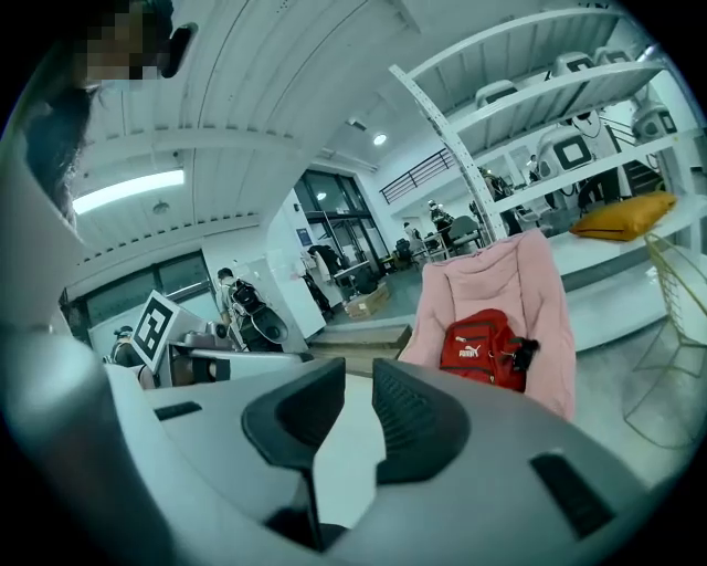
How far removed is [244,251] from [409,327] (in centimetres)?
298.7

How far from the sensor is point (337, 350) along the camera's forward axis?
2130 millimetres

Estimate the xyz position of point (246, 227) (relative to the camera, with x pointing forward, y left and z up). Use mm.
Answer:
(2814, 2126, 1007)

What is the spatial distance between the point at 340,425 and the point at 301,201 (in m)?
4.896

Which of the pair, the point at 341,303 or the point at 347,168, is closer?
the point at 341,303

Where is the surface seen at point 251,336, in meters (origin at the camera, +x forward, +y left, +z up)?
(1.773, 1.281, -0.700)

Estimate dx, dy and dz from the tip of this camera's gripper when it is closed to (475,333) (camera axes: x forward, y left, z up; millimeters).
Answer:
(472, -492, -168)

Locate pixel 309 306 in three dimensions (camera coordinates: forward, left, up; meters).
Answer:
(2.897, 0.837, -0.495)

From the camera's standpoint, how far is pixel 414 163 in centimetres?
507.5

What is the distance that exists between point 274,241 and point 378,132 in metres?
4.768

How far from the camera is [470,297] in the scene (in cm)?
72.7

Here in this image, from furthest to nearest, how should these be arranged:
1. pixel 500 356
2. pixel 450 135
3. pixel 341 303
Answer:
pixel 341 303
pixel 450 135
pixel 500 356

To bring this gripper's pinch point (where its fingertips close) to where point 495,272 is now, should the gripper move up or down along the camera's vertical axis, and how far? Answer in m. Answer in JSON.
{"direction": "up", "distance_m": 0.082}

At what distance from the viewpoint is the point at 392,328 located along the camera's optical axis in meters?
1.865

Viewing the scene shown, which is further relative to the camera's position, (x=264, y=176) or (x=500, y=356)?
(x=264, y=176)

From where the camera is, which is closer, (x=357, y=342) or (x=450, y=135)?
(x=450, y=135)

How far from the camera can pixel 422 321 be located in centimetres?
76.9

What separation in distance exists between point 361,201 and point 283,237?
3.771 metres

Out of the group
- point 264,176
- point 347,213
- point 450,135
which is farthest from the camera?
point 347,213

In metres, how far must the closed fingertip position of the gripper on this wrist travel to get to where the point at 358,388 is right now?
1.660

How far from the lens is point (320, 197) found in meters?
4.874

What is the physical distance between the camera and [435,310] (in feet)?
2.564

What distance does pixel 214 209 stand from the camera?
210.0 cm

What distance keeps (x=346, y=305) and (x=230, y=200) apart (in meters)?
2.569

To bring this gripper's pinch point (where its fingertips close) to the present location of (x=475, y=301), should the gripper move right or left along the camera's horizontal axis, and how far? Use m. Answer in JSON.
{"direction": "right", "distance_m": 0.586}

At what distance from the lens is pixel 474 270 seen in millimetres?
686

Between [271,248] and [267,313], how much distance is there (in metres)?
1.711
